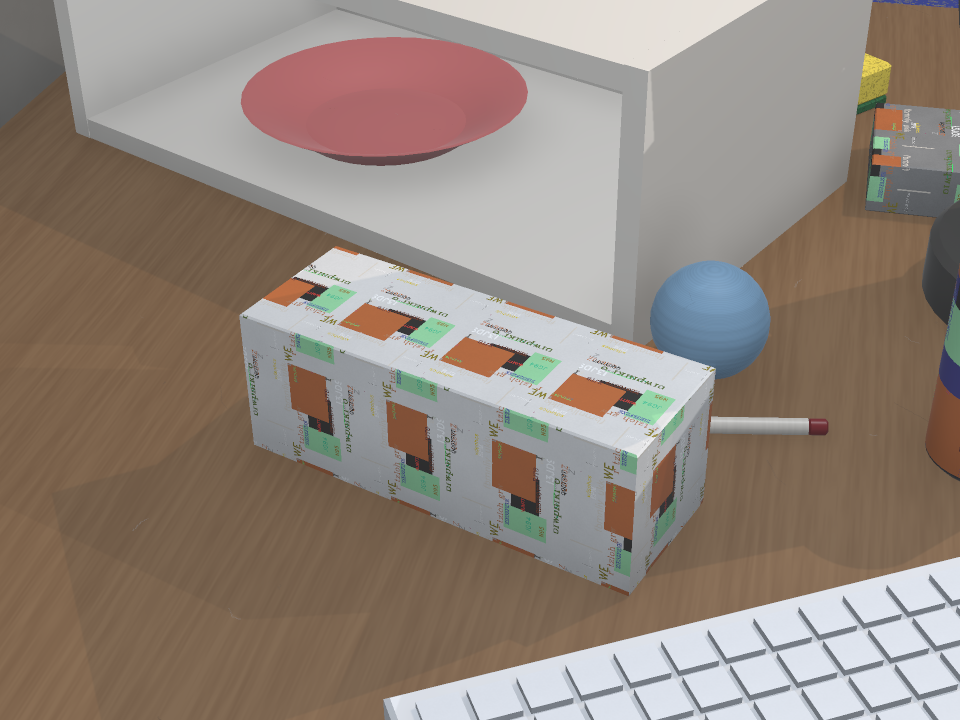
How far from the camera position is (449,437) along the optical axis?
24.33 inches

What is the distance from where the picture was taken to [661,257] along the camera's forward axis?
2.424 ft

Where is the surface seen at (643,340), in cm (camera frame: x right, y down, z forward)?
(8.1, -1.0, 75.5)

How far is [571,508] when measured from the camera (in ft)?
1.967

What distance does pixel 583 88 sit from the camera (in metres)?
0.984

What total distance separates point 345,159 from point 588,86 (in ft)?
0.623

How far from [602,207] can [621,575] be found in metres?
0.301

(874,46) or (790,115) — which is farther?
(874,46)

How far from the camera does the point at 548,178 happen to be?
0.880 m

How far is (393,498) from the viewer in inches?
25.84

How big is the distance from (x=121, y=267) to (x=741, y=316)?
34.1 cm

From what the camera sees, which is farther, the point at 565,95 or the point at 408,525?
the point at 565,95

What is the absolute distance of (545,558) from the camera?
0.622 m

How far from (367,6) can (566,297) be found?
0.176 metres

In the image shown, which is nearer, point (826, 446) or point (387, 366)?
point (387, 366)

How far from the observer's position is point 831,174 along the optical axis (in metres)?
0.878

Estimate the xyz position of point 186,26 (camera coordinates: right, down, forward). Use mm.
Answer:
(-192, -218, 991)
